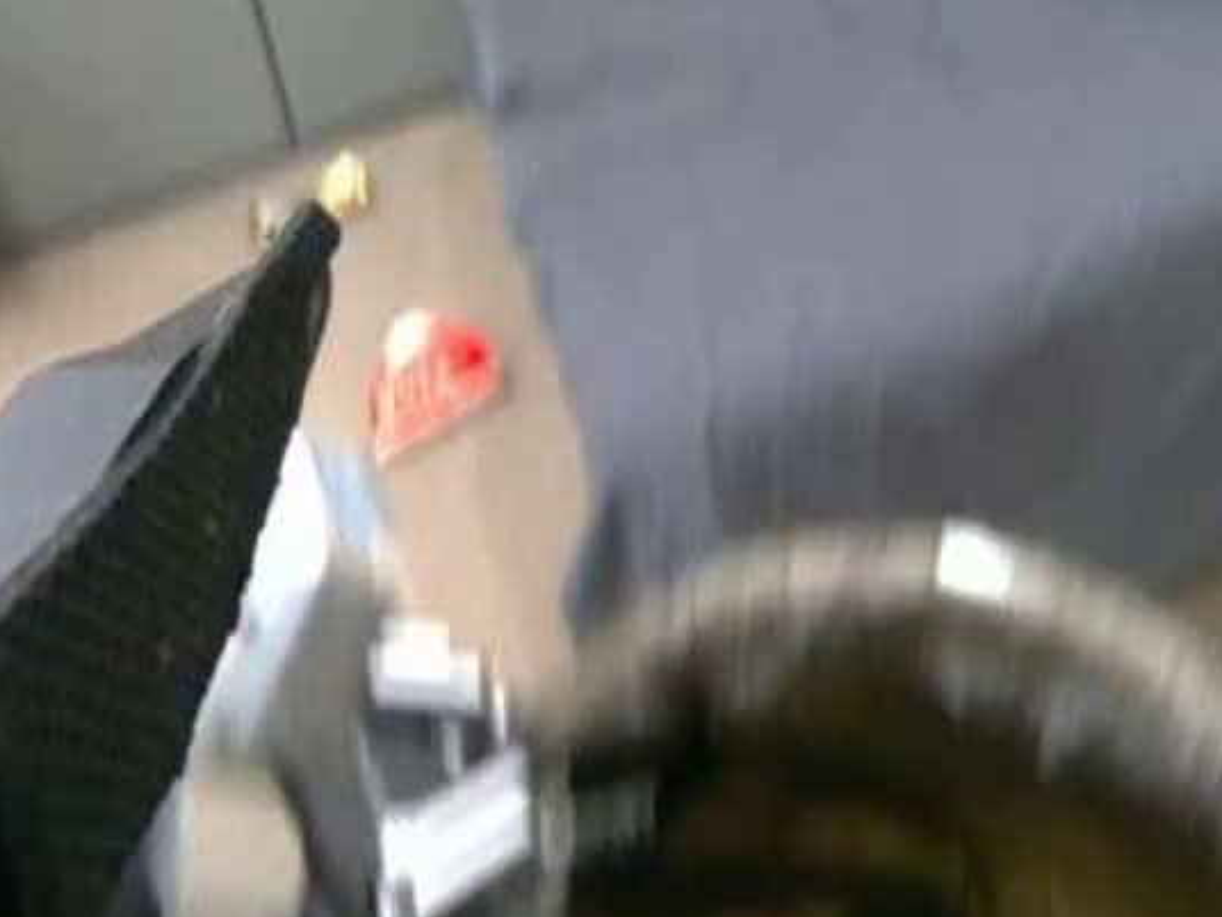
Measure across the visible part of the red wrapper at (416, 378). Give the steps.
Real size ≈ 16.6 cm
Edges: (366, 404), (492, 340)
Size in the image = √((492 - 366)² + (404 - 340)²) = 141 px
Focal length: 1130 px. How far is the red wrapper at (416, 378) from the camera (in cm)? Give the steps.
Depth = focal length × real size / size in the image = 1130 × 16.6 / 141 = 133.0 cm
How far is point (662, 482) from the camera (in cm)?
70.2
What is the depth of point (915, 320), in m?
0.742
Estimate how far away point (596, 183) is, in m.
0.976
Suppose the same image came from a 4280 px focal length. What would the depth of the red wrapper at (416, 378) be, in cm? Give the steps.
Depth = focal length × real size / size in the image = 4280 × 16.6 / 141 = 503.9 cm
